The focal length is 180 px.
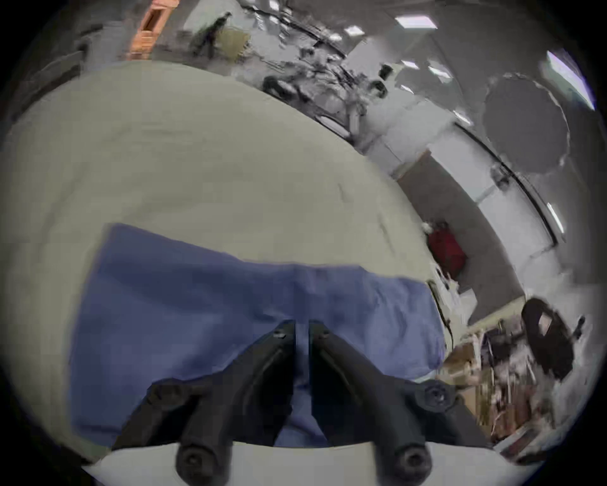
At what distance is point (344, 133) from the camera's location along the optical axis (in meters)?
2.138

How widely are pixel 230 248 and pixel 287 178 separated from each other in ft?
0.573

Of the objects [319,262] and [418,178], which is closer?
[319,262]

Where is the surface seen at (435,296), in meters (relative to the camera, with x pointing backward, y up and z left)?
(-0.443, -0.162, -0.404)

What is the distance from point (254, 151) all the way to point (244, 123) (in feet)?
0.381

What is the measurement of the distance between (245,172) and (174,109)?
211 millimetres

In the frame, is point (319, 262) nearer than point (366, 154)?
Yes

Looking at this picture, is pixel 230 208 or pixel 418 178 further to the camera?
pixel 418 178

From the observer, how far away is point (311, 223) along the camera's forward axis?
254 mm

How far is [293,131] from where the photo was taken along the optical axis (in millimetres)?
459

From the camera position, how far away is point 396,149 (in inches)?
95.25

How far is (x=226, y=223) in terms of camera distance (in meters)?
0.167

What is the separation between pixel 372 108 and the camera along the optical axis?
2.995 m

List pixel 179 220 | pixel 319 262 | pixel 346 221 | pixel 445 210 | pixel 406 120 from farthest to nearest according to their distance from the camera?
1. pixel 406 120
2. pixel 445 210
3. pixel 346 221
4. pixel 319 262
5. pixel 179 220

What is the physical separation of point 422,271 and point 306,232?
457mm

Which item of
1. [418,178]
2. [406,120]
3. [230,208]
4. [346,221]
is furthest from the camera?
[406,120]

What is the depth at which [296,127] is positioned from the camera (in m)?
0.499

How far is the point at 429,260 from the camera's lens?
60.9 centimetres

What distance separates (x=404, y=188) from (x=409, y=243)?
0.768m

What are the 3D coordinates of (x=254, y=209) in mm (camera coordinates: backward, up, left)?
(-201, 40, 57)

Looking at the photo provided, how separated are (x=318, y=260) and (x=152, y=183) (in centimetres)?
20.9

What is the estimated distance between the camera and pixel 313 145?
481 millimetres

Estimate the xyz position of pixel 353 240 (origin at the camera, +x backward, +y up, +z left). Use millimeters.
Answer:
(-305, 6, -86)
